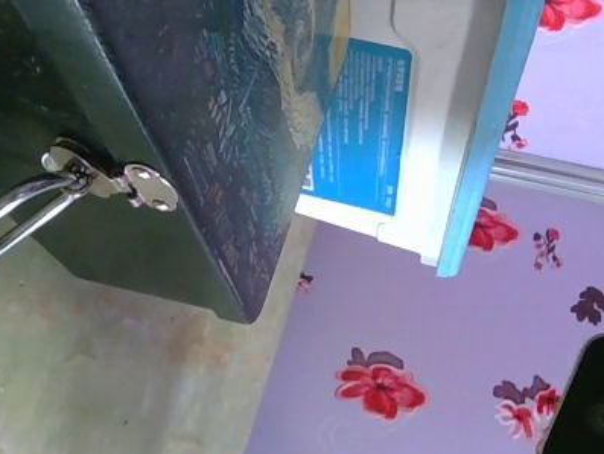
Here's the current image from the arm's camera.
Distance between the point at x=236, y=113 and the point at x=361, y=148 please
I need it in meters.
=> Around 0.277 m.
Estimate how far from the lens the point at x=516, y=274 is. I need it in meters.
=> Around 0.821 m.
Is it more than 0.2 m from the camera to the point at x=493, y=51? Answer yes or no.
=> Yes.
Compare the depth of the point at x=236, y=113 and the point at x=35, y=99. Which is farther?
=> The point at x=236, y=113.
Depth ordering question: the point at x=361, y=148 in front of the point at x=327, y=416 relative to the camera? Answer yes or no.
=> Yes.
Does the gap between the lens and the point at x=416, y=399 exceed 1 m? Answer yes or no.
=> No.
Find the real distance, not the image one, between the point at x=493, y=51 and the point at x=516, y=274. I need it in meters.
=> Around 0.545 m.
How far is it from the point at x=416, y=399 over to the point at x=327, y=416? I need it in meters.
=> Around 0.117 m.
